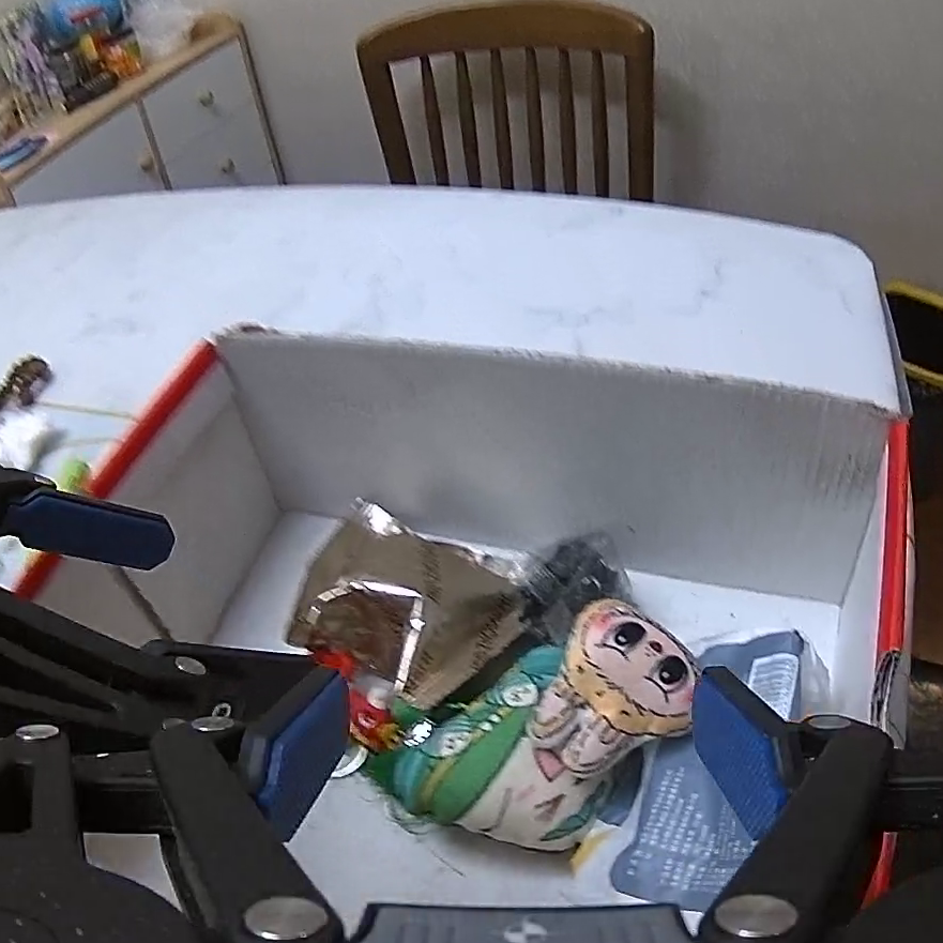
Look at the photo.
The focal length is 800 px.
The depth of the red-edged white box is 29.6 cm.
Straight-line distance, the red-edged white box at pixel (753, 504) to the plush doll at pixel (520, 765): 13.0 cm.
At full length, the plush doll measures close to 9.6 cm.
